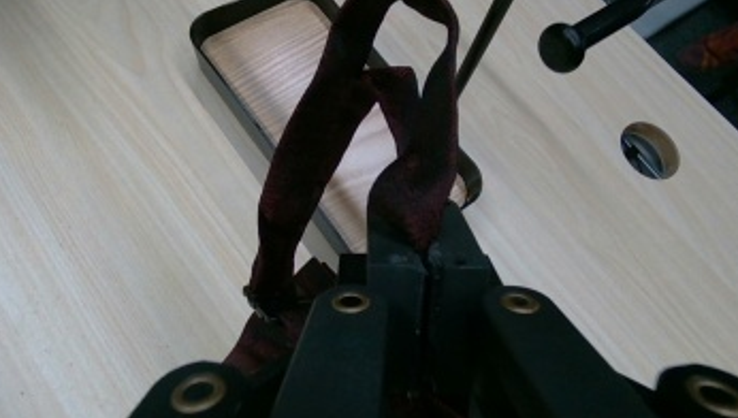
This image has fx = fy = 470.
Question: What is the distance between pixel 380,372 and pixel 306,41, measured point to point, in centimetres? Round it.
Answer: 31 centimetres

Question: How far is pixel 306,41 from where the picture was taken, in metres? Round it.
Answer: 0.33 metres

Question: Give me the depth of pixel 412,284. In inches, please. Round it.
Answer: 3 inches

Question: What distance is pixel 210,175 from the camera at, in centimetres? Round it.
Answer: 29 centimetres

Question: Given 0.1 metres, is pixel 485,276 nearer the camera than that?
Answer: yep

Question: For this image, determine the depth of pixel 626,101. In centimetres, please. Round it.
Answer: 37 centimetres

